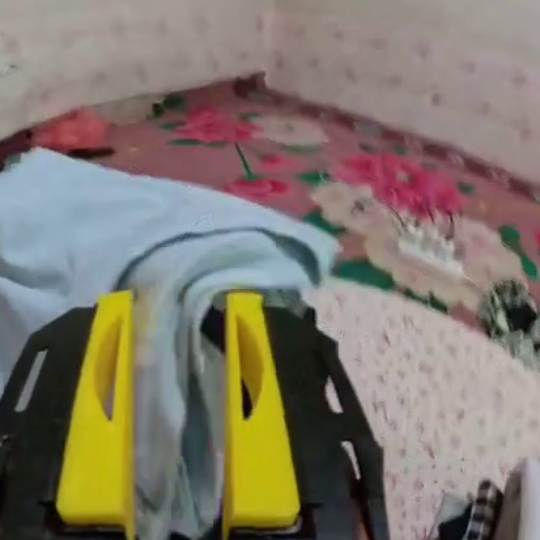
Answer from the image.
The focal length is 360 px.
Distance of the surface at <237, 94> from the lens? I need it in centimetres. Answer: The surface at <237, 94> sits about 225 centimetres away.
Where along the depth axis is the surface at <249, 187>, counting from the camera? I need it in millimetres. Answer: Looks like 1238 millimetres.
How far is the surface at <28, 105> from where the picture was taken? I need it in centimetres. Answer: 129 centimetres or so.
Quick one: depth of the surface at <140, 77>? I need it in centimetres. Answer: The depth is 169 centimetres.
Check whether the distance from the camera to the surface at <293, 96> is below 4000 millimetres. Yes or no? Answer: yes
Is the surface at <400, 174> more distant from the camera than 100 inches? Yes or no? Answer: no
